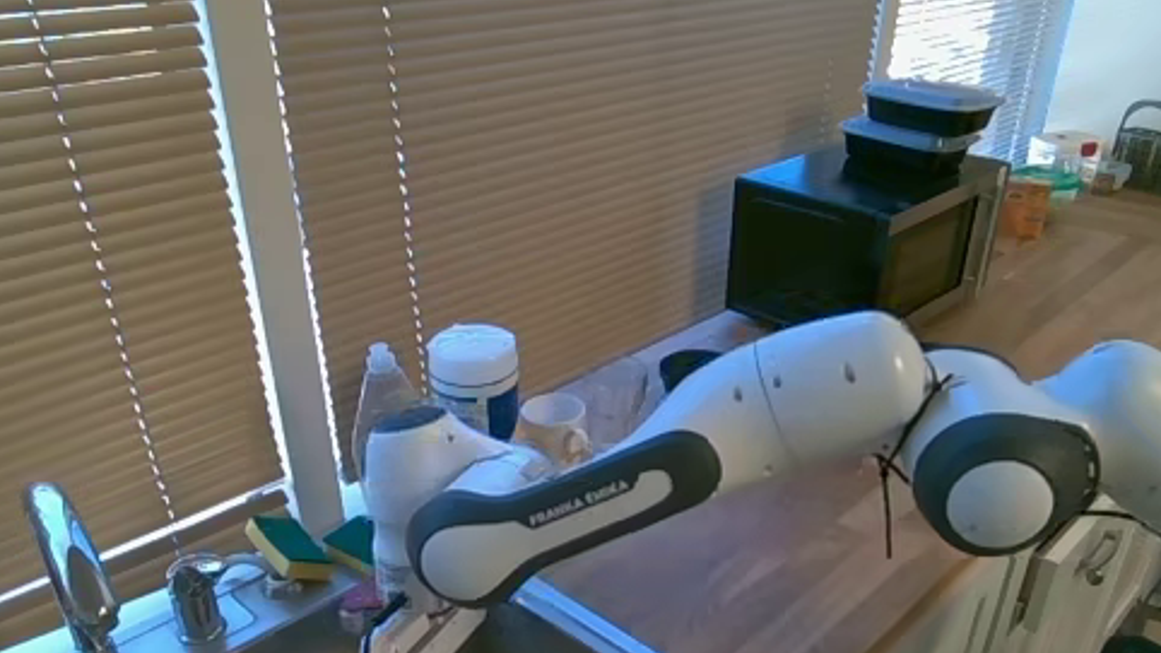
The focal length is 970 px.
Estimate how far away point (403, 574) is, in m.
0.871
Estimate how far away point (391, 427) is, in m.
0.845
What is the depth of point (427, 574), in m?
0.769
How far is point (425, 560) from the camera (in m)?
0.765
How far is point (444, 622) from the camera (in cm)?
93.6
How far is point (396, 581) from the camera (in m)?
0.876
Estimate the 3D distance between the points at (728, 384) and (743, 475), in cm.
7.2
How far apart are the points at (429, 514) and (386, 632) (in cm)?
15.0
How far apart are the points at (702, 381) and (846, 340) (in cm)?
11.2
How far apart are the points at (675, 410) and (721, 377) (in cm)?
4.5
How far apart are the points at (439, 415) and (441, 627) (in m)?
0.215
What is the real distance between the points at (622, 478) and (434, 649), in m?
0.304
